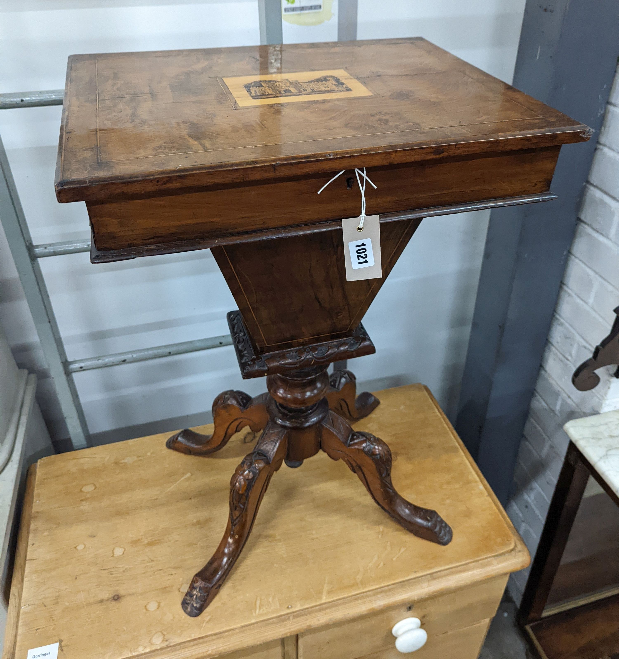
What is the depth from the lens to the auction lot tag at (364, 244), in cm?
71.7
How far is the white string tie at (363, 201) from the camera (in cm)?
66.3
